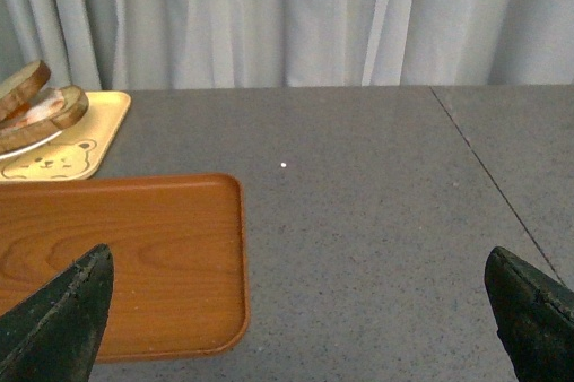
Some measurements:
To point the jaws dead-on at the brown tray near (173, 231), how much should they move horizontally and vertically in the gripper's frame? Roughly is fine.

Aligning the claw with the brown tray near (173, 231) in the end effector's frame takes 10 cm left and 22 cm down.

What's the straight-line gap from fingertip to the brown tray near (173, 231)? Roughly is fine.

Distance from the claw tips to the brown tray near (173, 231) is estimated at 37 cm.

